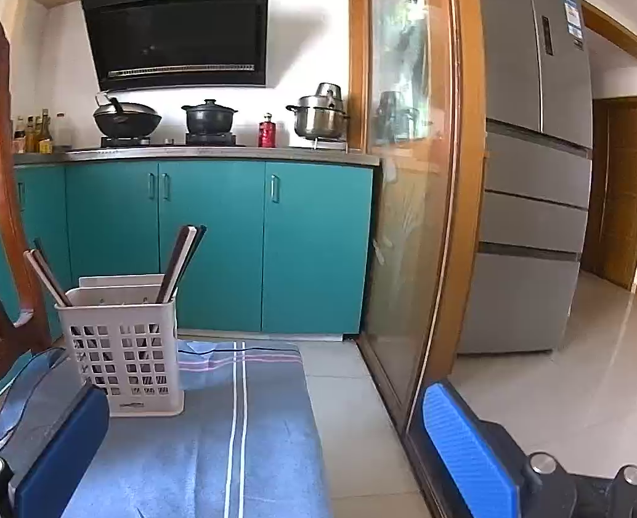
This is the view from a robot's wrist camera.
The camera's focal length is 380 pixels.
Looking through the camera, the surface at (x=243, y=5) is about one hundred forty-four centimetres away.
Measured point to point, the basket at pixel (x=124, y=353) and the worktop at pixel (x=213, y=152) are one hundred thirteen centimetres apart.
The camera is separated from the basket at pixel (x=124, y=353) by thirty-nine centimetres.
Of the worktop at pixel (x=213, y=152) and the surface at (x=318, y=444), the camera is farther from the worktop at pixel (x=213, y=152).
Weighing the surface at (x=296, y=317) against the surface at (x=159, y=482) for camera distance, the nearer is the surface at (x=159, y=482).
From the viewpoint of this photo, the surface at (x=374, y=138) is one hundred fifty-nine centimetres away.
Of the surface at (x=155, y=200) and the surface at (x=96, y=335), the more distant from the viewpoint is the surface at (x=155, y=200).
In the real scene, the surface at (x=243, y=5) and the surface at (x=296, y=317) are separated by one hundred forty-four centimetres, point to point.
